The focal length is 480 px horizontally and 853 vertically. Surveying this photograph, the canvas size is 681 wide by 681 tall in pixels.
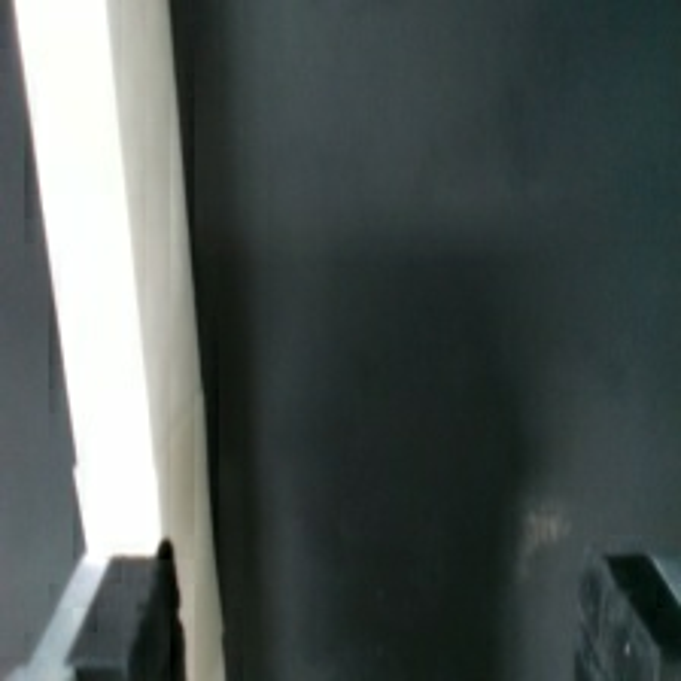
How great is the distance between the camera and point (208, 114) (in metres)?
0.133

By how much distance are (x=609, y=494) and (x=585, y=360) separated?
0.98 inches

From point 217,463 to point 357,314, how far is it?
5.3 centimetres

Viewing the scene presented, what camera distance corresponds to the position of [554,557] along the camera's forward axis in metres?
0.145

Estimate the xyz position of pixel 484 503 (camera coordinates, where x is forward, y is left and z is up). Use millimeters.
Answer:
(144, -42, -28)

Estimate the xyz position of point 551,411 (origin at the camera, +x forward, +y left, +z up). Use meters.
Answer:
(0.137, -0.059, -0.012)

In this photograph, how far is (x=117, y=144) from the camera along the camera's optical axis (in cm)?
10.6

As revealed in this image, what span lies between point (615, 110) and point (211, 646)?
0.147 m

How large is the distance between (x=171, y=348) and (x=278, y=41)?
0.054m

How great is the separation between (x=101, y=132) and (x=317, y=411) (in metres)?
0.071

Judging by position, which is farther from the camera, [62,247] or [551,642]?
[551,642]

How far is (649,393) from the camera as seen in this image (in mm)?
132

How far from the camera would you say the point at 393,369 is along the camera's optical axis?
0.459ft

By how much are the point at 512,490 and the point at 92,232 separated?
4.67 inches

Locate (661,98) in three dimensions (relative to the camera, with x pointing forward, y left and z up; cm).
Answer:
(11.9, -7.8, 3.3)

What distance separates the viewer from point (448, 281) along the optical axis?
0.133 meters

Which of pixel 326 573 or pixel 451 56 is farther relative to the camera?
pixel 326 573

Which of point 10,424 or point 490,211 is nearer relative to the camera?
point 490,211

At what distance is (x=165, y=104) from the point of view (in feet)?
0.414

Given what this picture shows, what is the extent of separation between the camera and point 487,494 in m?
0.143

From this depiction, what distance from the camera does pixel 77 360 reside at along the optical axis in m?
0.116
